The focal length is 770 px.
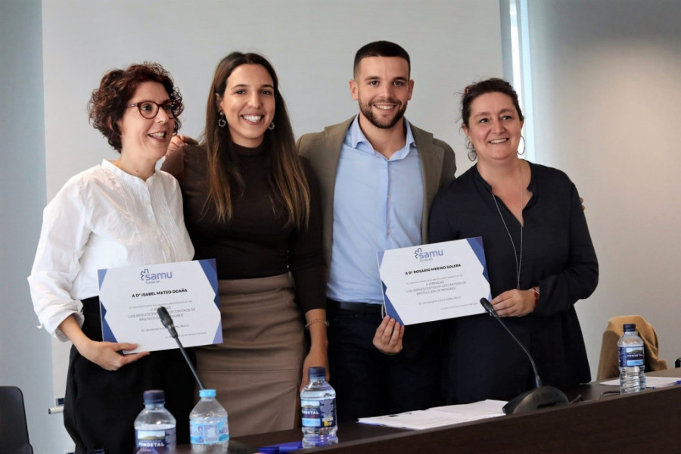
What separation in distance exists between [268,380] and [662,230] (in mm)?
4020

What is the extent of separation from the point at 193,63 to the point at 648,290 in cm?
366

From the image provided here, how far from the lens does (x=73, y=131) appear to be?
3883 millimetres

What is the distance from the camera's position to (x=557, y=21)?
558 cm

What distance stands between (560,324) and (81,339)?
5.57 ft

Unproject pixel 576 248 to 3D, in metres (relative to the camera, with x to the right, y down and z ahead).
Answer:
(0.89, 0.08, 2.93)

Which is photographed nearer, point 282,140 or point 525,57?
point 282,140

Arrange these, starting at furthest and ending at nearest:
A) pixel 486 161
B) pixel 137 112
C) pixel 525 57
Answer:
pixel 525 57
pixel 486 161
pixel 137 112

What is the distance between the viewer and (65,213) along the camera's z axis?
7.52 feet

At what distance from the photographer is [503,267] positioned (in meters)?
2.85

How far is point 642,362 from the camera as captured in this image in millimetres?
2418

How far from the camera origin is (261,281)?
2.75m

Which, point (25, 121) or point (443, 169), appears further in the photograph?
point (25, 121)

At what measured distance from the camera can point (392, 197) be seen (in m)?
3.06

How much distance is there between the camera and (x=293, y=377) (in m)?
2.78

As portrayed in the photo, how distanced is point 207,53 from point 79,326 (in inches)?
90.6

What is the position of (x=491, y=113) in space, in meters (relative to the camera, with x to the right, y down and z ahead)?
(0.58, -0.44, 2.99)

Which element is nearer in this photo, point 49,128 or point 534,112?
point 49,128

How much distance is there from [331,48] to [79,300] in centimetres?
263

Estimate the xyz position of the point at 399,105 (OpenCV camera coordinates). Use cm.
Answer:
(23, -48, 308)

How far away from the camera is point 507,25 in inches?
211

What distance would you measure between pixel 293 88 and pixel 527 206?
1958 mm

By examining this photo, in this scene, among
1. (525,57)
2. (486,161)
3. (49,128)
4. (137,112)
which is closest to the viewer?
(137,112)
